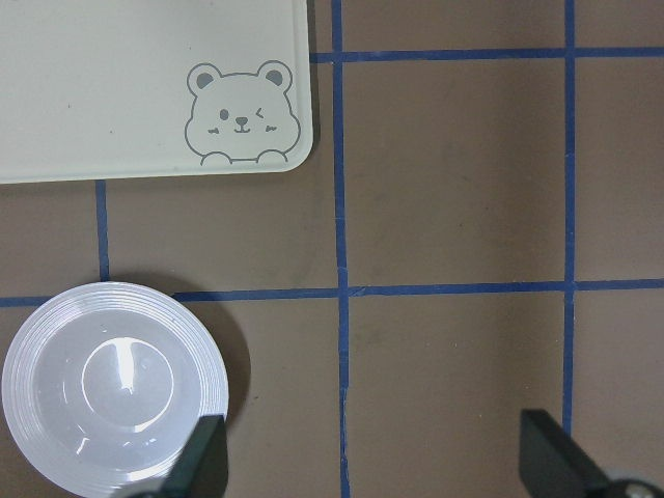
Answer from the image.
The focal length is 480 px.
### Measure the straight-line distance from the surface at (x=472, y=46) to the surface at (x=244, y=217).
29.0 cm

### I want to know how far the surface at (x=351, y=107) is from the surface at (x=608, y=384).
40.2 cm

### Looking at this photo, what's the depth of the surface at (x=472, y=46)?
48.7 cm

### Is the surface at (x=469, y=285) at less than 34 cm from the camera?
no

